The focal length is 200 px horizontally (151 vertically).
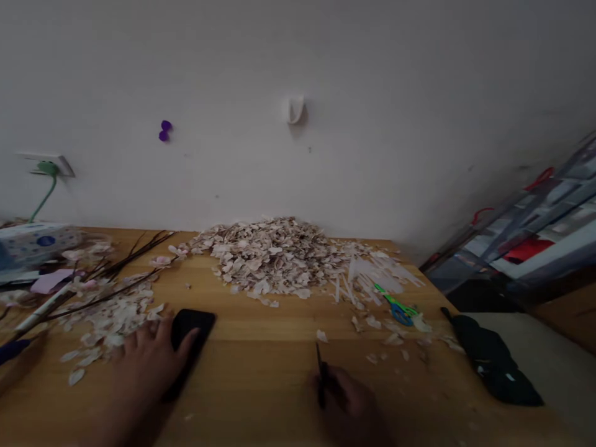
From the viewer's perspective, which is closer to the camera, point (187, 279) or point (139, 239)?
point (187, 279)

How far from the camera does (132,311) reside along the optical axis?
1.220 feet

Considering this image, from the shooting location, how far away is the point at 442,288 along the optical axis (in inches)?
50.41

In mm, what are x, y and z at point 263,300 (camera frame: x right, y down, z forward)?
(-85, 244, 466)

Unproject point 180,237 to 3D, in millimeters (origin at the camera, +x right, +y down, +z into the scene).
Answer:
(-404, 62, 622)

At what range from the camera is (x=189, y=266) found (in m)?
0.521

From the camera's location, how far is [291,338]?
0.399 metres

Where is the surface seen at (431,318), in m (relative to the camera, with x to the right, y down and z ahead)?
(0.311, 0.300, 0.521)

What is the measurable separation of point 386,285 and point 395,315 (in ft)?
0.330

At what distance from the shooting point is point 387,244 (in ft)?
2.590

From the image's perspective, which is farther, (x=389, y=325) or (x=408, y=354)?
(x=389, y=325)

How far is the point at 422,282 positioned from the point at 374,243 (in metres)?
0.213

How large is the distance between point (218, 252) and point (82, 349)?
1.129 feet

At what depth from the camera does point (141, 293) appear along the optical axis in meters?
0.421

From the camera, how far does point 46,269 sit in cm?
42.1

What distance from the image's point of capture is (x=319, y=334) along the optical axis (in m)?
0.421

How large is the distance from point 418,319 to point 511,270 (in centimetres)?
182.1

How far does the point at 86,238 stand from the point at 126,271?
20.4 cm

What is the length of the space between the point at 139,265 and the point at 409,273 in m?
0.789

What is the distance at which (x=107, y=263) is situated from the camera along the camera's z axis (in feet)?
1.568
